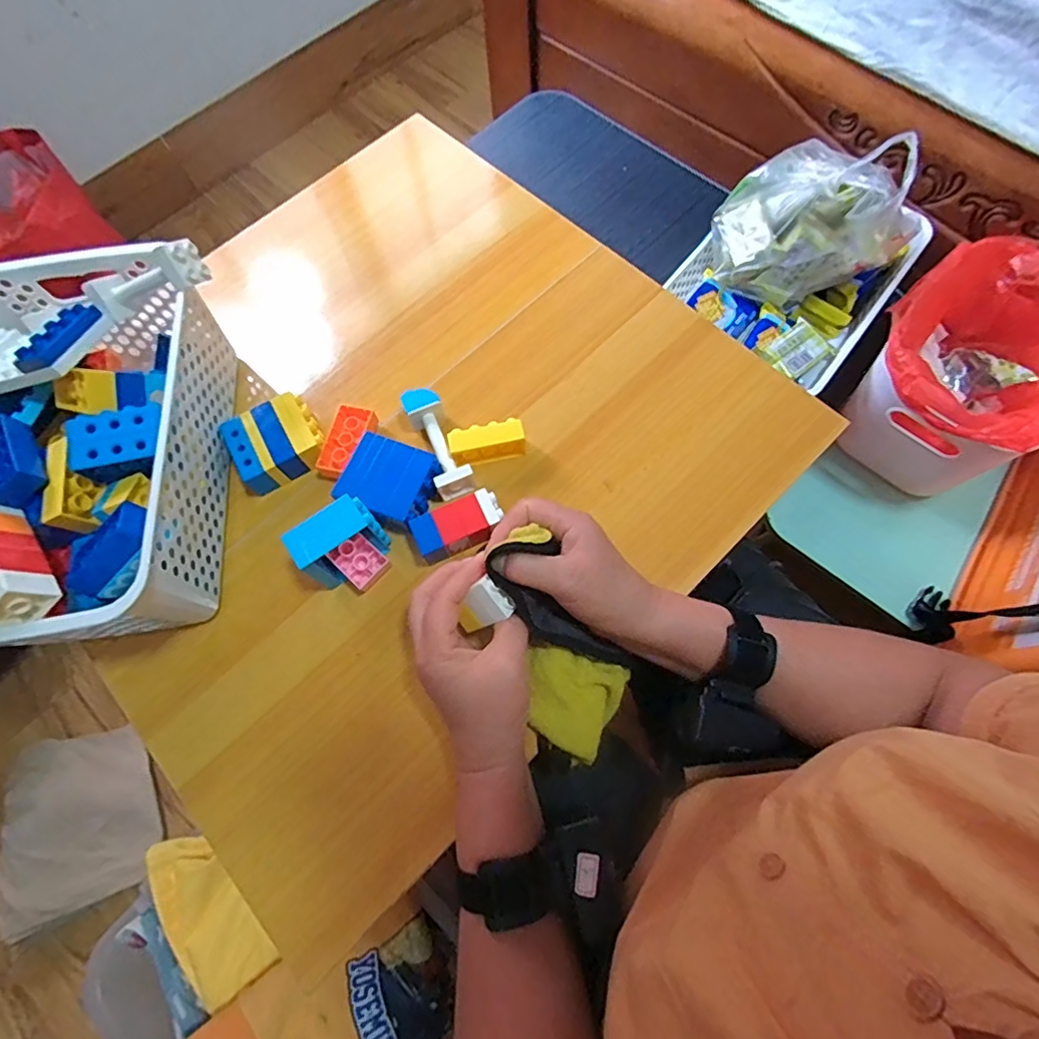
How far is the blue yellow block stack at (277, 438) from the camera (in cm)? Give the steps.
Edges: (232, 464), (316, 421)
True size ≈ 8.2 cm
Size in pixels = √((316 − 232)² + (464 − 421)²) = 94 px
Focal length ≈ 560 px
Distance = focal length × true size ÷ size in pixels = 560 × 8.2 ÷ 94 = 48.9 cm
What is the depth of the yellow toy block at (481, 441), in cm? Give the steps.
Edges: (449, 449), (525, 434)
True size ≈ 6.6 cm
Size in pixels = √((525 − 449)² + (449 − 434)²) = 77 px
Distance = focal length × true size ÷ size in pixels = 560 × 6.6 ÷ 77 = 48.0 cm
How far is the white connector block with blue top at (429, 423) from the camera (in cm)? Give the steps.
Edges: (416, 389), (461, 496)
True size ≈ 10.1 cm
Size in pixels = √((461 − 416)² + (496 − 389)²) = 116 px
Distance = focal length × true size ÷ size in pixels = 560 × 10.1 ÷ 116 = 48.8 cm
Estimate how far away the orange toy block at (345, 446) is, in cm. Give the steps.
Edges: (362, 408), (332, 479)
True size ≈ 6.8 cm
Size in pixels = √((362 − 332)² + (479 − 408)²) = 77 px
Distance = focal length × true size ÷ size in pixels = 560 × 6.8 ÷ 77 = 49.5 cm
